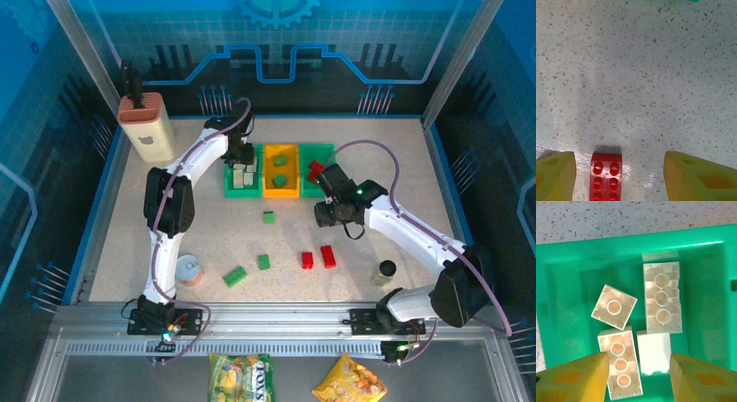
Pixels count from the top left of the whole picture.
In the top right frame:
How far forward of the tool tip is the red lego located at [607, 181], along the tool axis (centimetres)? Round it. 7
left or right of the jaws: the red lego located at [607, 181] left
